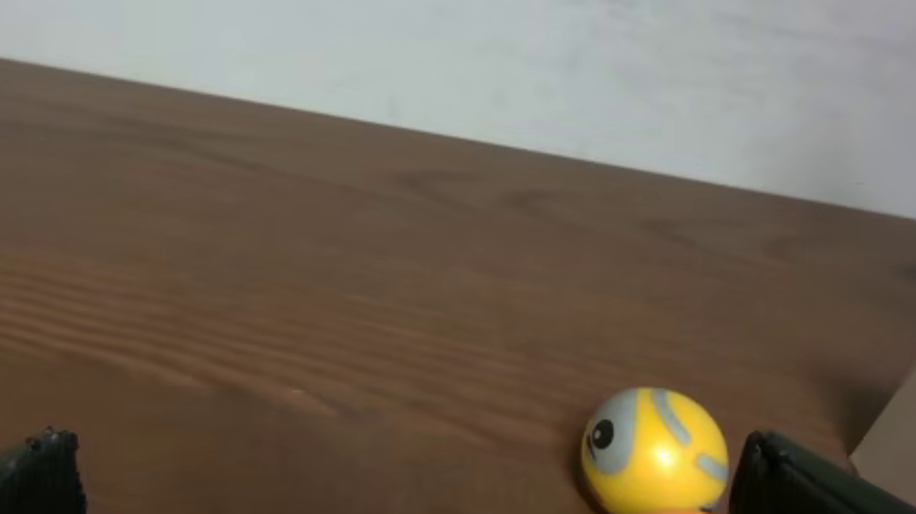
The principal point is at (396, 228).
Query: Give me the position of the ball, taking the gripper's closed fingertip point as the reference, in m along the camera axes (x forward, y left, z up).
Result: (0.169, -0.100, -0.051)
